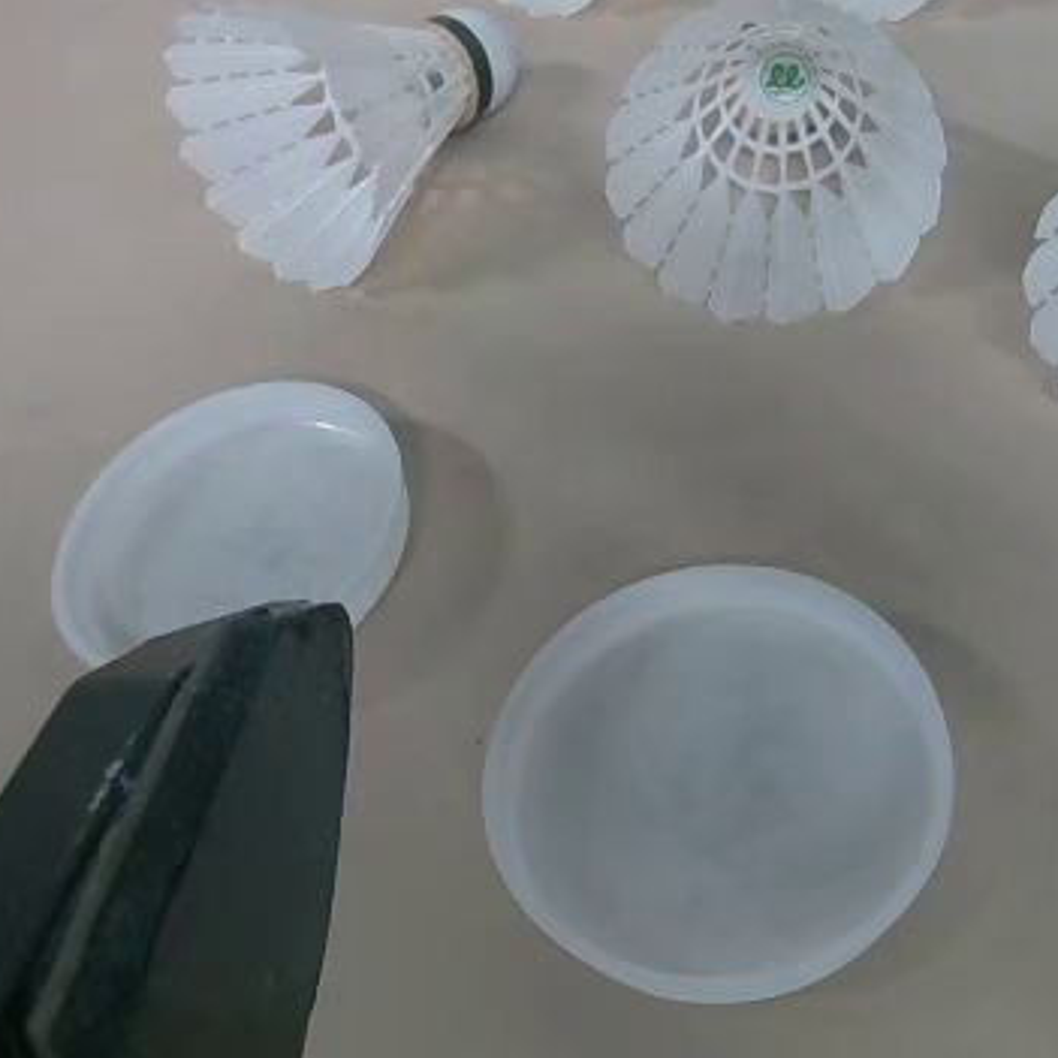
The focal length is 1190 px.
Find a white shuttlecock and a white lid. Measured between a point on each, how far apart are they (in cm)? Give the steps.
White shuttlecock: pixel (318, 119), depth ≈ 24.6 cm
White lid: pixel (263, 495), depth ≈ 22.0 cm
Offset in the image plane ≈ 7.9 cm
Depth offset = 24.6 − 22.0 = 2.6 cm
Total distance = √(offset in the image plane² + depth offset²) = √(7.9² + 2.6²) = 8.3 cm
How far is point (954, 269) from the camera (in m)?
0.222
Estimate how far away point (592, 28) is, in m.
0.290
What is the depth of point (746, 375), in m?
0.216
